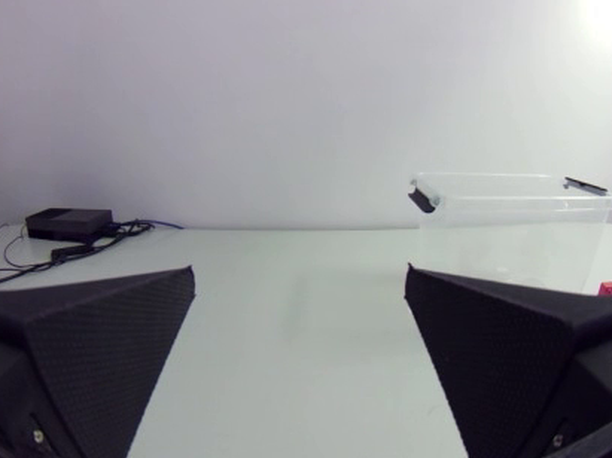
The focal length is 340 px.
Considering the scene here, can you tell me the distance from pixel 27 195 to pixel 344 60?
3.407 ft

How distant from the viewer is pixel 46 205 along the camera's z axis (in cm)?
82.0

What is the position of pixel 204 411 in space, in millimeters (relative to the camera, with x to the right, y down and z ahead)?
(-94, 177, 279)

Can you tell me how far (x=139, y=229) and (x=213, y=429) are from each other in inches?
25.22

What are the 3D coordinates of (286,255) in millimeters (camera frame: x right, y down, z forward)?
(-38, 52, 664)

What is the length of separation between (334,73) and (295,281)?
47.2 centimetres

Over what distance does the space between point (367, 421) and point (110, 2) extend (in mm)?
1031

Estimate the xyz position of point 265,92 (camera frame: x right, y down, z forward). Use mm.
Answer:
(-92, -310, 722)

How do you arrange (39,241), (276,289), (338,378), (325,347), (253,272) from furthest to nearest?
(39,241) > (253,272) > (276,289) > (325,347) > (338,378)

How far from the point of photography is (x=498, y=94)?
0.707 metres

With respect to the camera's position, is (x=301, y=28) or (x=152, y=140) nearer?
(x=301, y=28)

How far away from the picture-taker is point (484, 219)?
12.76 inches

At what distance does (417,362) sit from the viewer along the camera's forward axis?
345mm

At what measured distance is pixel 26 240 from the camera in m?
0.667

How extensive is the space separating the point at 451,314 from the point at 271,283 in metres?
0.483

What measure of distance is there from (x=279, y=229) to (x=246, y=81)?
0.366 metres

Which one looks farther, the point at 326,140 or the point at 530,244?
the point at 326,140

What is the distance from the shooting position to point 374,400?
29.5 cm

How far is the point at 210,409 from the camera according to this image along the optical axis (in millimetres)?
281

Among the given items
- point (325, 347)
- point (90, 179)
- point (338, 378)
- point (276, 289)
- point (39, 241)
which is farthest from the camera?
point (90, 179)

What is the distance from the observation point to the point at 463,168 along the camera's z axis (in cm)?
76.9

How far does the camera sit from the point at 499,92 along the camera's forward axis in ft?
2.312

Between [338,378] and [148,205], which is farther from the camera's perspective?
[148,205]
